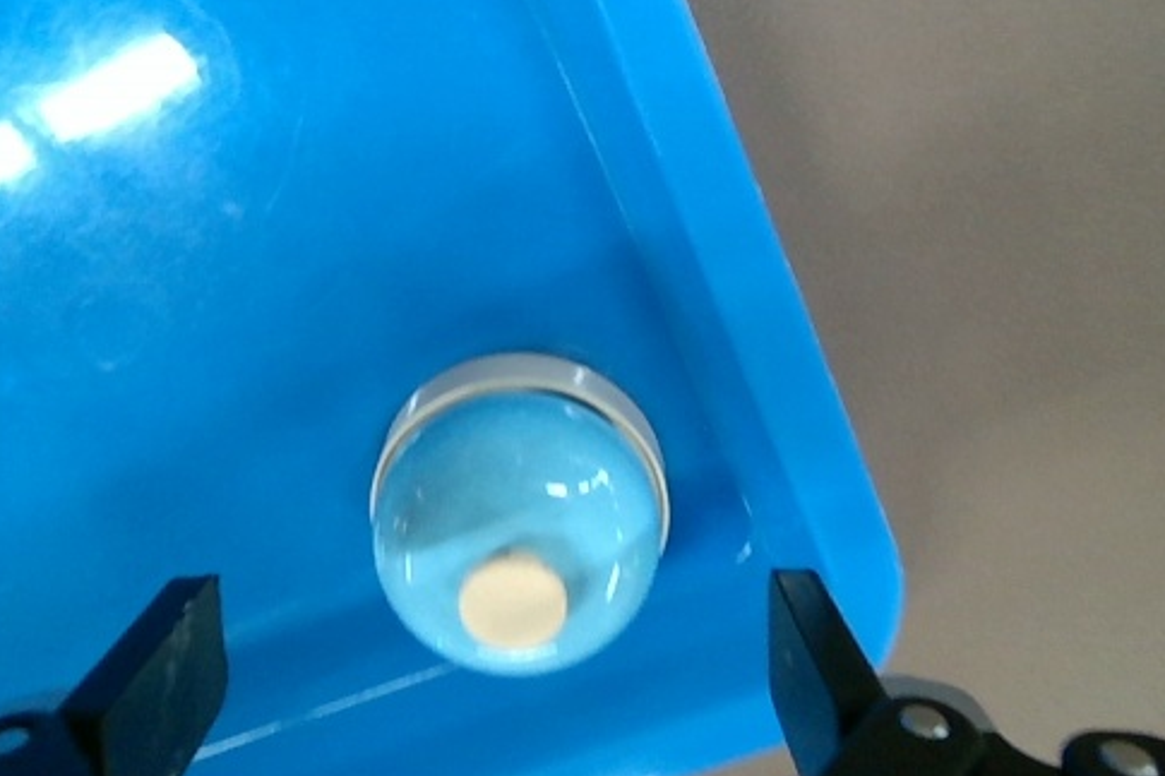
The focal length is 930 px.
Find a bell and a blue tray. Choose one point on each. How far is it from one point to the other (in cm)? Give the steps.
Bell: at (522, 510), depth ≈ 17.5 cm
Blue tray: at (668, 150), depth ≈ 15.9 cm
Difference across the image ≈ 7.1 cm
Depth difference = 17.5 - 15.9 = 1.6 cm
Straight-line distance = sqrt(difference across the image^2 + depth difference^2) = sqrt(7.1^2 + 1.6^2) = 7.3 cm
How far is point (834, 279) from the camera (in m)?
0.20
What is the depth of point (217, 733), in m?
0.23
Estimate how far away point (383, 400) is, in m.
0.20
